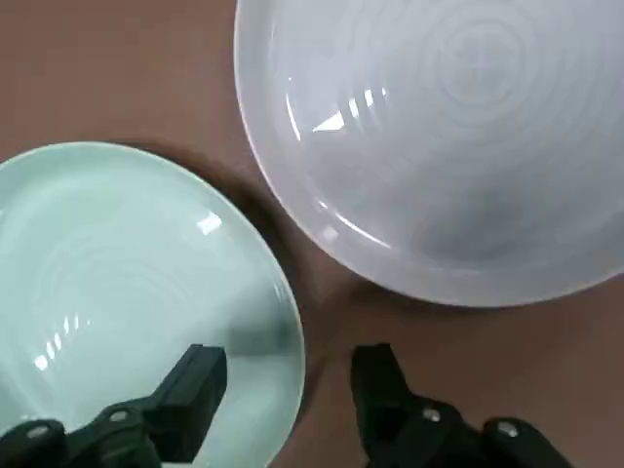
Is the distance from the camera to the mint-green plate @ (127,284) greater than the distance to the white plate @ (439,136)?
Yes

